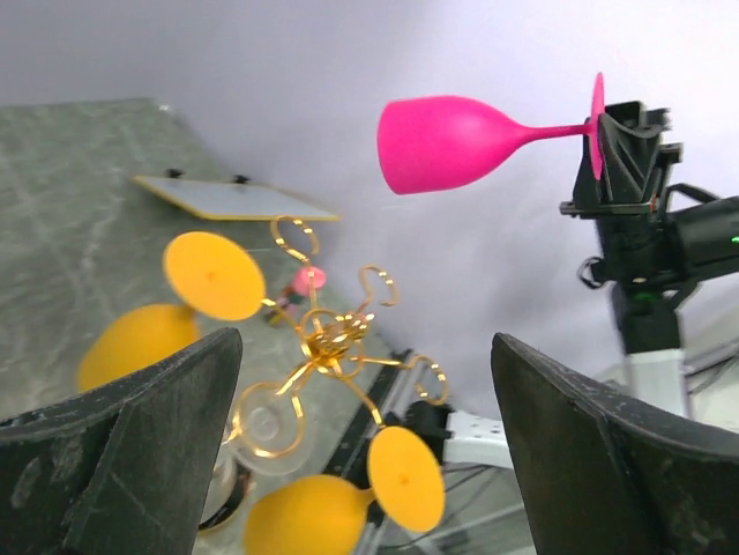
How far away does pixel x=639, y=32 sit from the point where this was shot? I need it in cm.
65.4 cm
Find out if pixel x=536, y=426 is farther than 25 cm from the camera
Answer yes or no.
No
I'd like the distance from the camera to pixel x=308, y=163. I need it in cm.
88.5 cm
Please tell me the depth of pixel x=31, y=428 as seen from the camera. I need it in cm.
7.2 cm
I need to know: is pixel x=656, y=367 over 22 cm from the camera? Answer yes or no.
Yes
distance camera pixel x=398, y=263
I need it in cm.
90.7 cm
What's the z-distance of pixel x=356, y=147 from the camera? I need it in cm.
84.0 cm
